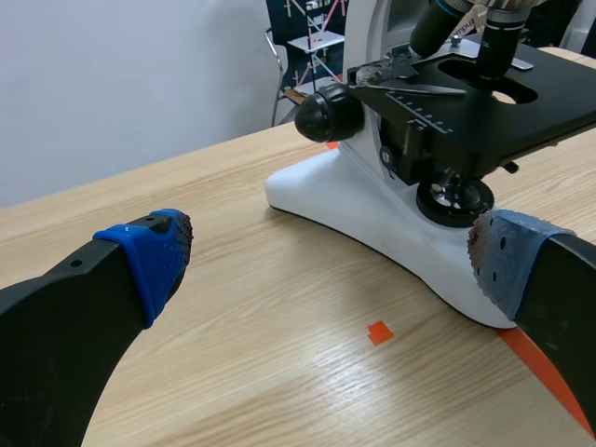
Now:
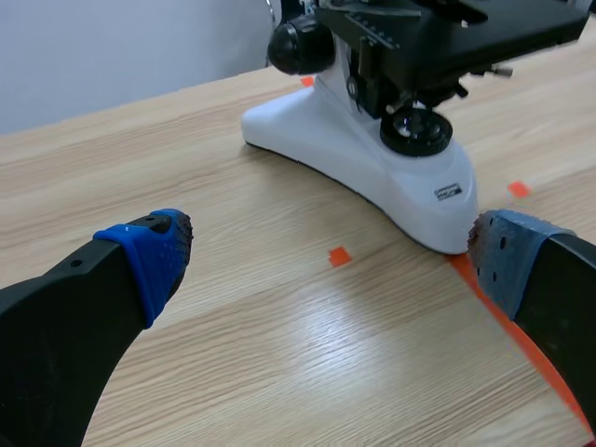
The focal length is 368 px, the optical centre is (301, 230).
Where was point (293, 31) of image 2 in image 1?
[322, 100]
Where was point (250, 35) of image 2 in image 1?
[258, 83]
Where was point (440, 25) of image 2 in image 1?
[488, 105]
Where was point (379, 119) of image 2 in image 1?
[414, 186]
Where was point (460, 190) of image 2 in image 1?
hidden
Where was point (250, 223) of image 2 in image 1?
[281, 296]
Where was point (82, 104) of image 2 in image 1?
[97, 156]
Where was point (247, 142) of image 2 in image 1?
[271, 206]
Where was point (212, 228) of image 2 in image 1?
[241, 302]
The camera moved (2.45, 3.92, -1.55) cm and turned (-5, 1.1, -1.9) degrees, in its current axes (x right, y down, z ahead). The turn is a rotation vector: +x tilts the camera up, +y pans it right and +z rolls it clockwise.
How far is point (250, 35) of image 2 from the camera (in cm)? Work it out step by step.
Same point in image 1: (258, 83)
Lens distortion: small
With the camera's turn undone = (258, 83) rotated by (5, -1.1, 1.9) degrees = (255, 42)
Disparity in y = 42 − 35 = 7 px, too small to triangulate
Depth ≈ 151.6 cm
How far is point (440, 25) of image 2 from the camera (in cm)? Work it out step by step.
Same point in image 1: (488, 105)
Lens distortion: small
With the camera's turn undone = (488, 105) rotated by (5, -1.1, 1.9) degrees = (490, 76)
Disparity in y = 76 − 25 = 51 px
Pixels from centre = 76 − 230 = -154 px
Depth = (focal length × move down − pixels from centre × move ahead) ÷ disparity = (368 × 3.92 − (-154) × (-1.55)) ÷ 51 = (1442.56 − 238.7) ÷ 51 = 1203.86 ÷ 51 = 23.6 cm
